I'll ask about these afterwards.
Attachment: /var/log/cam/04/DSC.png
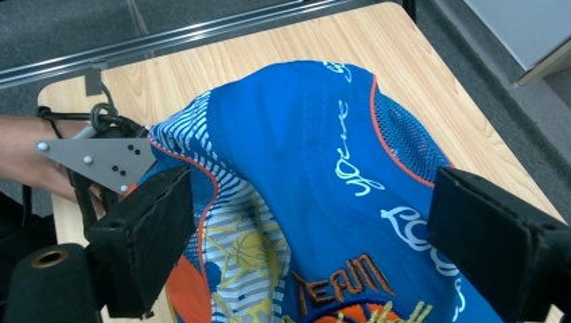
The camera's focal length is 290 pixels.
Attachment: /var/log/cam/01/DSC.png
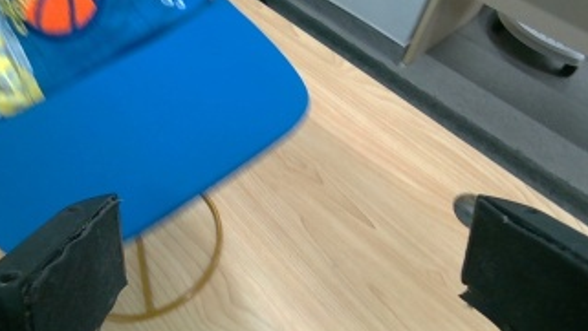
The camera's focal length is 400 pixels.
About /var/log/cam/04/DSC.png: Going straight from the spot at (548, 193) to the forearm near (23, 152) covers 59.3 inches.
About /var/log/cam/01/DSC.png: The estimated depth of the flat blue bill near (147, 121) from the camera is 5.8 inches.
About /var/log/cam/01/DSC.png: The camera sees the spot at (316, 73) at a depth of 21.7 inches.
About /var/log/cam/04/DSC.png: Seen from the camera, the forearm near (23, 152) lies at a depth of 10.8 inches.
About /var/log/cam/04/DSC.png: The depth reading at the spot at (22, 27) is 47.0 inches.
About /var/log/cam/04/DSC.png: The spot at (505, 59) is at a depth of 50.4 inches.
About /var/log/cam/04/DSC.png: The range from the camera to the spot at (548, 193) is 43.5 inches.
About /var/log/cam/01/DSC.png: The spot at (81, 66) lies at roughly 5.9 inches from the camera.
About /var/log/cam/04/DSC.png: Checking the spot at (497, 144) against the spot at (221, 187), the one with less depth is the spot at (221, 187).
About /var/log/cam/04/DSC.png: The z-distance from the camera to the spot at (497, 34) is 50.1 inches.
